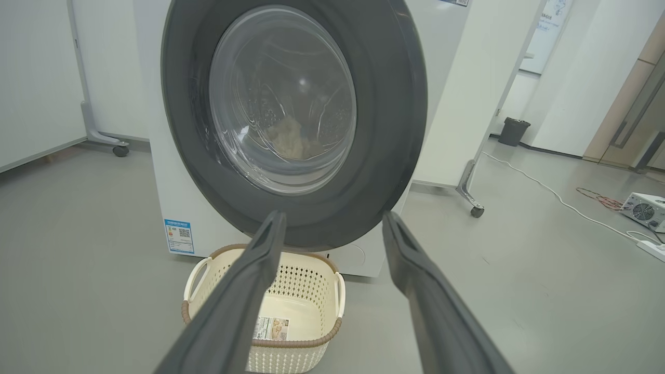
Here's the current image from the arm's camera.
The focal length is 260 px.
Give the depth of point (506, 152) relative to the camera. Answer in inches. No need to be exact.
108
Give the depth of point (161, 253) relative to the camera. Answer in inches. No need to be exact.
28
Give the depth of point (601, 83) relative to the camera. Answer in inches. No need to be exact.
112
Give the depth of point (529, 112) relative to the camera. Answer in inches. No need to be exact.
128
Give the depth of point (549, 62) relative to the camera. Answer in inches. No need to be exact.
118
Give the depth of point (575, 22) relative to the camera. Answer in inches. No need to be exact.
106
